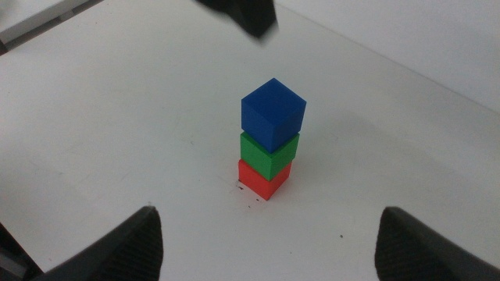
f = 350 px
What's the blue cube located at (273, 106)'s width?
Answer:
roughly 68 mm
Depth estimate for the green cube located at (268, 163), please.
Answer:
Somewhere near 395 mm.
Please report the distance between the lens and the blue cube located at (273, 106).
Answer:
Approximately 363 mm.
